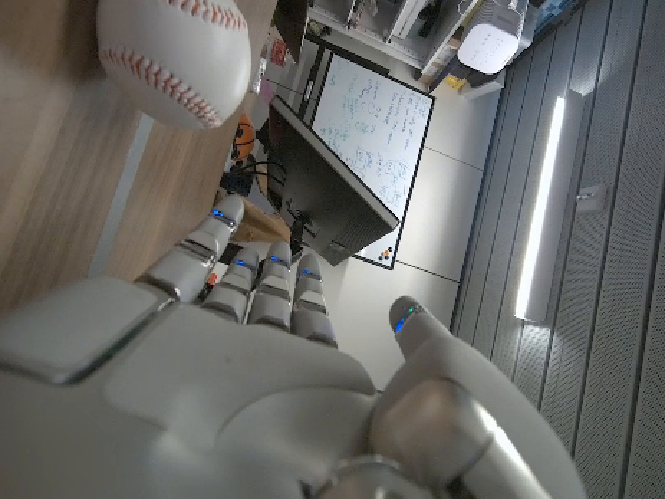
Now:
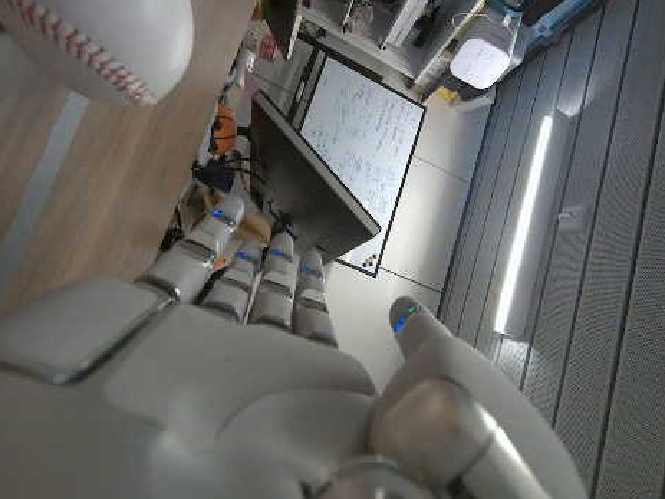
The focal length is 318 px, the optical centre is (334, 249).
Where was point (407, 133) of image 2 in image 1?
[416, 124]
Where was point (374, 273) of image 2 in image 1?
[390, 267]
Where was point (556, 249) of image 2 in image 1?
[575, 232]
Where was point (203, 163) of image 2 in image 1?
[227, 169]
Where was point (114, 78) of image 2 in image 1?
[196, 109]
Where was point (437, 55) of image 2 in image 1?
[443, 43]
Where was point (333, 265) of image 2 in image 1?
[350, 260]
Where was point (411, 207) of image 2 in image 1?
[424, 199]
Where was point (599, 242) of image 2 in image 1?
[620, 222]
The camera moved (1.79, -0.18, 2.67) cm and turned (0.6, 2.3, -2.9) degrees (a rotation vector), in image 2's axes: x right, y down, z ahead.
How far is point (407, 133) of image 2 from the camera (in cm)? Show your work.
Same point in image 1: (416, 124)
Lens distortion: small, but non-square pixels can throw off triangulation
Depth ~ 222.8 cm
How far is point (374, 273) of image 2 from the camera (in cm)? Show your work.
Same point in image 1: (390, 267)
Lens distortion: small
Without the rotation = (390, 267) rotated by (-0.6, -2.3, 2.9) degrees = (376, 273)
Parallax in x = 376 - 374 = 2 px, too small to triangulate
Depth ~ 212.7 cm
